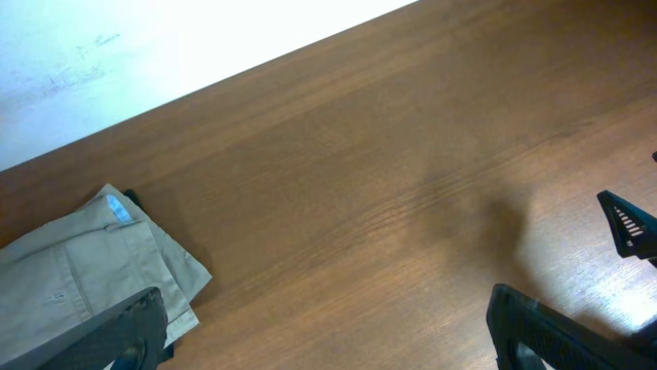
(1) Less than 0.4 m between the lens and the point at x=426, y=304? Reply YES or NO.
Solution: NO
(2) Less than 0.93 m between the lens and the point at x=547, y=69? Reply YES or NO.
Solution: YES
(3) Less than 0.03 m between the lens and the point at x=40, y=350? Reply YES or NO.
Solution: NO
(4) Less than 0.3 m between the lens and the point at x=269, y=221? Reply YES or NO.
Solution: NO
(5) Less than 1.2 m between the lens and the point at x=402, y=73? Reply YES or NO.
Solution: YES
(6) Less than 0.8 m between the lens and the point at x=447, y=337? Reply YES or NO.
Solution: YES
